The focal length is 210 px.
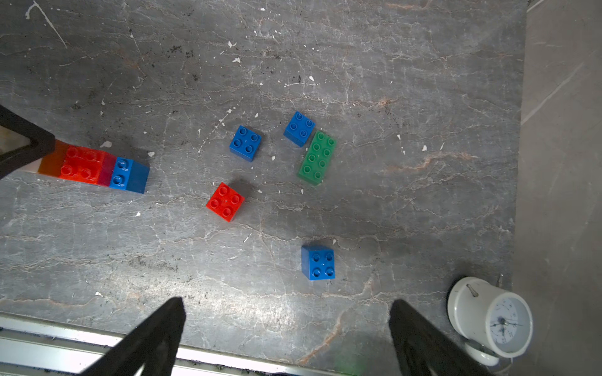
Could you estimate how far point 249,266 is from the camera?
27.3 cm

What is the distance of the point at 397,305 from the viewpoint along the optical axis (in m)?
0.093

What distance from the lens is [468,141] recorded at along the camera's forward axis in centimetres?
35.6

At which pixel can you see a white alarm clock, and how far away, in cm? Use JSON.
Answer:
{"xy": [491, 320], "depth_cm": 26.9}

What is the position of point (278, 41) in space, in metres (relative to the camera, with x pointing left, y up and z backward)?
(0.016, 0.206, -0.318)

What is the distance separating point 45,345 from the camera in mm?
228

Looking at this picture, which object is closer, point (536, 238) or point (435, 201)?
point (435, 201)

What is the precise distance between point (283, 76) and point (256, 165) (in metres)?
0.133

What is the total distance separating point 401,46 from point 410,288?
36.2 centimetres

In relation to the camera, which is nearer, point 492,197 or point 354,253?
point 354,253

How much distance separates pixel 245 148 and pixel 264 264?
0.143 meters

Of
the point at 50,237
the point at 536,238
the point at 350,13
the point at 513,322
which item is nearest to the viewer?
the point at 50,237

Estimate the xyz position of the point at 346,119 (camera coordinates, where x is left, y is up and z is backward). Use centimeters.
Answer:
(-8.6, 9.8, -32.2)

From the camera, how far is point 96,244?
248mm

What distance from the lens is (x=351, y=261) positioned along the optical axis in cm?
29.7

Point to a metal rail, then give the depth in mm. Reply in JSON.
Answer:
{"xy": [65, 338], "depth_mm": 233}

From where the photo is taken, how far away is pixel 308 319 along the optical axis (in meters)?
0.278

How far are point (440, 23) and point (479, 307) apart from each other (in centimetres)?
43.2

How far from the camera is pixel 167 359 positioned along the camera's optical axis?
0.084 meters
